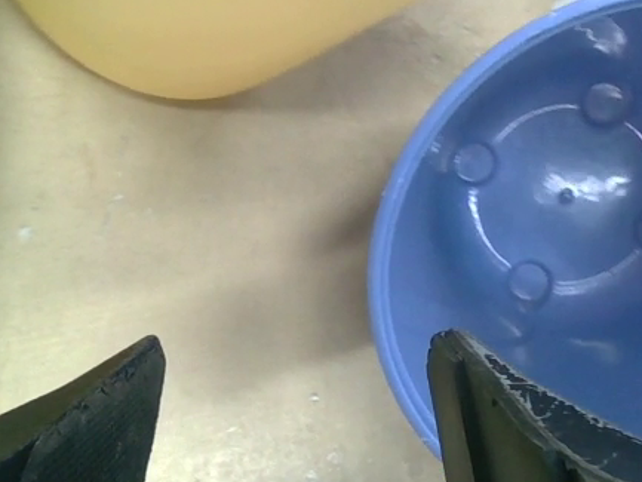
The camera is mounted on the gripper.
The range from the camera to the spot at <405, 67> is 0.51 meters.
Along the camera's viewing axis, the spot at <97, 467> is 0.10 meters out.
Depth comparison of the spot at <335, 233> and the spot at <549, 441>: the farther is the spot at <335, 233>.
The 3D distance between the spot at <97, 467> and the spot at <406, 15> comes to 0.48 meters.
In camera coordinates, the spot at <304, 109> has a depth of 0.46 meters.
